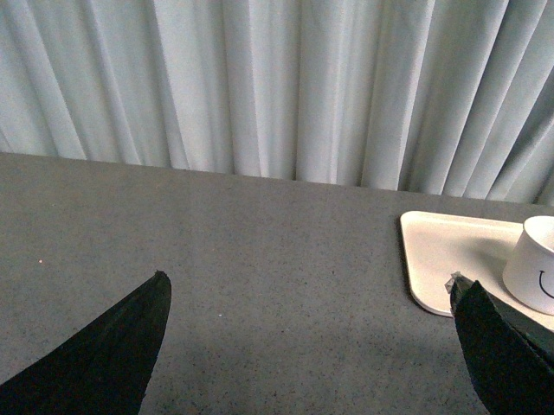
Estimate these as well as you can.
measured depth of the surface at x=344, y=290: 44.4 cm
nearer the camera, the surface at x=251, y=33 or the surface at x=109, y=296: the surface at x=109, y=296
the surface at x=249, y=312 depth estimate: 40.9 cm
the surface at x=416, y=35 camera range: 50.6 cm
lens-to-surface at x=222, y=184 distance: 70.8 cm
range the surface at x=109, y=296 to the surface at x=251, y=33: 44.4 cm
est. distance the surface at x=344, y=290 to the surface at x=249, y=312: 12.5 cm
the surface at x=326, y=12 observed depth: 52.8 cm
